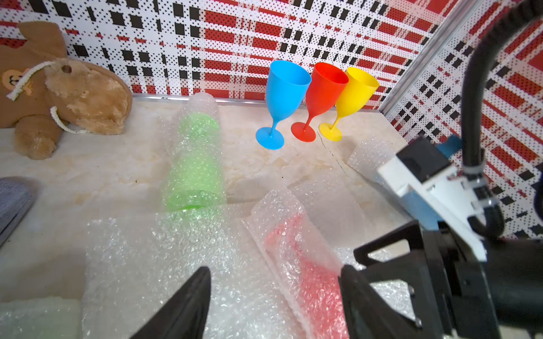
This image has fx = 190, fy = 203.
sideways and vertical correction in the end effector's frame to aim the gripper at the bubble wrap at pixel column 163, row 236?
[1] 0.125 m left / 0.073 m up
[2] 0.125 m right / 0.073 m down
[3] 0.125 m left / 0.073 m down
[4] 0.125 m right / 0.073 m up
3
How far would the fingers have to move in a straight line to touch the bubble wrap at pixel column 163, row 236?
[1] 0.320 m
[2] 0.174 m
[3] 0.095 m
2
